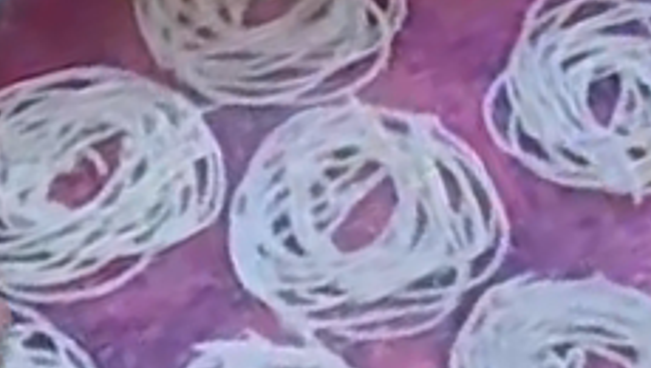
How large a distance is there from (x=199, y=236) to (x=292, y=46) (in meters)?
0.073

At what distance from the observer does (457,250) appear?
425mm

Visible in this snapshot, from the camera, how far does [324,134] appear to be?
1.466 feet

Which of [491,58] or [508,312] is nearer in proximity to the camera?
[508,312]

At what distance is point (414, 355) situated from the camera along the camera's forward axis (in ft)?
1.339

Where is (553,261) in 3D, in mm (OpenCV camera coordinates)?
(61, 21, 422)

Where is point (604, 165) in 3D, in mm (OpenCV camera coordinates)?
(78, -5, 439)

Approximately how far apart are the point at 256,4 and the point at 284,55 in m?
0.020

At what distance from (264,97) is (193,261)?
0.196 ft

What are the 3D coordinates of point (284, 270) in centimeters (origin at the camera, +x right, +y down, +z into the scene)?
(-1.1, 2.3, 42.4)

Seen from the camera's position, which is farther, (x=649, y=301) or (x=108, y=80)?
(x=108, y=80)

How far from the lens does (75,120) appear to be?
451mm

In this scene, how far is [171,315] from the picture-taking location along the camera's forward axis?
0.416m

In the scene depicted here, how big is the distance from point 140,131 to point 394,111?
0.072 meters

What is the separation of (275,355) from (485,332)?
55mm

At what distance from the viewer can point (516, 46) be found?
46.5 centimetres

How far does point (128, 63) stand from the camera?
46.7 cm

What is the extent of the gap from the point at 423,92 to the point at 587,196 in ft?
0.195

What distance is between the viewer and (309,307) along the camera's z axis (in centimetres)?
41.7

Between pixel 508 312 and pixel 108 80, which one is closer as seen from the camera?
pixel 508 312

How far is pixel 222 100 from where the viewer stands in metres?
0.456
